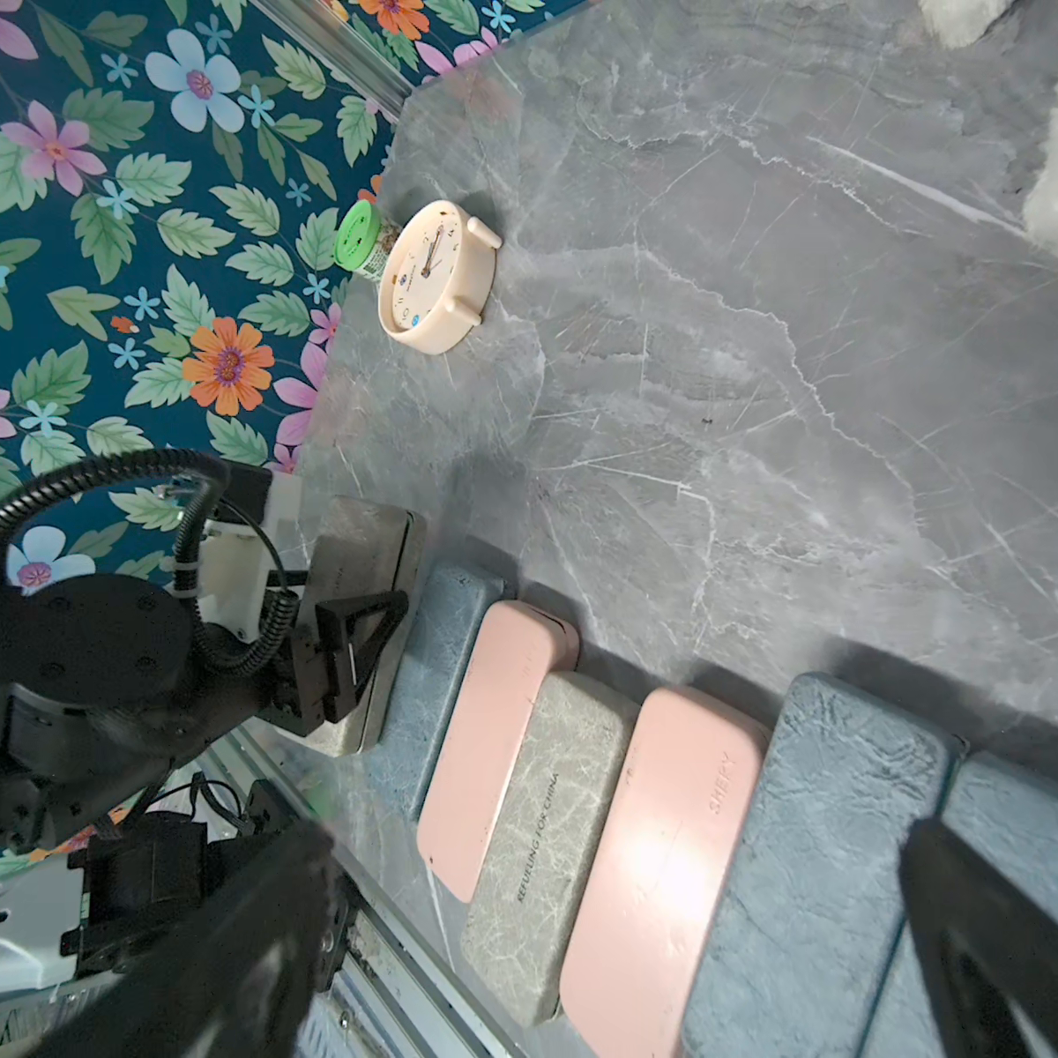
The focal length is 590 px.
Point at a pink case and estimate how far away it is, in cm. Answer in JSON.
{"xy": [694, 755], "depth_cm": 28.3}
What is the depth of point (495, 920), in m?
0.33
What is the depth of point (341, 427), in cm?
64.9
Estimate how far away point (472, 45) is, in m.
0.65
